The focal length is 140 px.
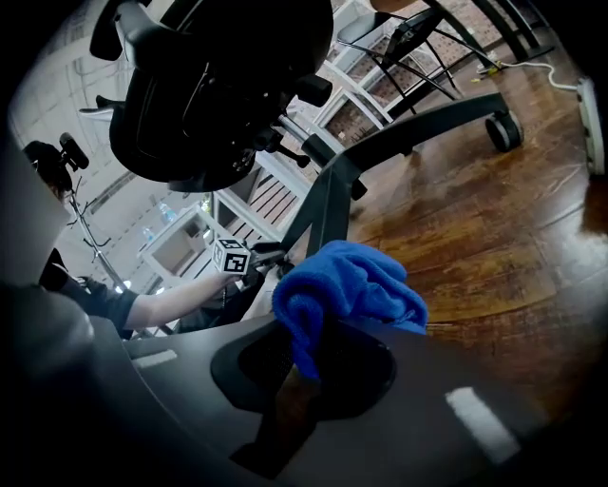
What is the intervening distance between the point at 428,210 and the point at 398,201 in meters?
0.101

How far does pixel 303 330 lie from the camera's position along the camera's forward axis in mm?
86

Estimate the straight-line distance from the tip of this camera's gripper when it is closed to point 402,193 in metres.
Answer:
0.341

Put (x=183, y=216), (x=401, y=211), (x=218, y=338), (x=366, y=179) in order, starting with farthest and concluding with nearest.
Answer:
(x=183, y=216) > (x=366, y=179) > (x=401, y=211) > (x=218, y=338)

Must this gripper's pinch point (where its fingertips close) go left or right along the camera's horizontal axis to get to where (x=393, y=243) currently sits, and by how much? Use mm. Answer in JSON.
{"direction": "right", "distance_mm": 157}

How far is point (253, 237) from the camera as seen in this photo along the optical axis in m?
2.387

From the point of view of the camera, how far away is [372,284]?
91 mm

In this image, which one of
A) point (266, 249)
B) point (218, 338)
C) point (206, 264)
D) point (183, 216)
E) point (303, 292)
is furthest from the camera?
point (206, 264)

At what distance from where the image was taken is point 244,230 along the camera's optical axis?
234.3cm

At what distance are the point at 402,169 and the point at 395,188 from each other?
10.4 cm

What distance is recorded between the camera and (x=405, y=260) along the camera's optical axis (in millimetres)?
182

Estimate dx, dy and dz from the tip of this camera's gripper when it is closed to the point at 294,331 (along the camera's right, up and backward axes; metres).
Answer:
(0.000, -0.007, 0.022)

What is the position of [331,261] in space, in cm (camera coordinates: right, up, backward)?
(1.7, -1.5, -9.6)

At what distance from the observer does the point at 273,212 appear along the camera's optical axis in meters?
2.770

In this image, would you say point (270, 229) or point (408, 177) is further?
point (270, 229)

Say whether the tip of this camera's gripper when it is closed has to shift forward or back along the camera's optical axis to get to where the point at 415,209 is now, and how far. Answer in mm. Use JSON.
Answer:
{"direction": "forward", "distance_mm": 118}

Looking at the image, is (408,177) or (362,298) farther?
(408,177)

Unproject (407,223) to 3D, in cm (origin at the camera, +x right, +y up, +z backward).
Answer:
(18.0, 3.0, -22.5)

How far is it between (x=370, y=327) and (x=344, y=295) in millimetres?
25

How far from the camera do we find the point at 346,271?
93 mm

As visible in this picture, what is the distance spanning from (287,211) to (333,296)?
2.963 m

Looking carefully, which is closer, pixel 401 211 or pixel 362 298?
pixel 362 298

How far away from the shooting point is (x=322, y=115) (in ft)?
5.414

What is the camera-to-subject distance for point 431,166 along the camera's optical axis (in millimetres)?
250

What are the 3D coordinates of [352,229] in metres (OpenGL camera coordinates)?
(0.128, 0.028, -0.381)

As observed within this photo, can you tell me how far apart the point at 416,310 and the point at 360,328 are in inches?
2.26

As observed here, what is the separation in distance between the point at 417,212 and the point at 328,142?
3.834ft
